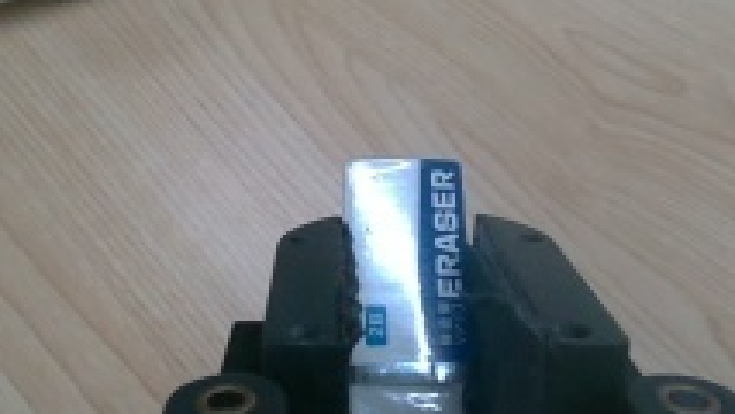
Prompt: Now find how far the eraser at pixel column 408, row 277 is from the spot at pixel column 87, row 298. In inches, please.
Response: 4.6 inches

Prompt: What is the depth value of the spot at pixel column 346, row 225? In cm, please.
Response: 9.3 centimetres

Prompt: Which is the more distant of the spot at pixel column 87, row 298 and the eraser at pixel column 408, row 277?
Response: the spot at pixel column 87, row 298

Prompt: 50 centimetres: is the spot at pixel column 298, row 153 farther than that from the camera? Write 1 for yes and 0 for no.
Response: 0

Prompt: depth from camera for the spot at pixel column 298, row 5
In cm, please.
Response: 22.5 centimetres

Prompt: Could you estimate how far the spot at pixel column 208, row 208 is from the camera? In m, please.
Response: 0.191 metres

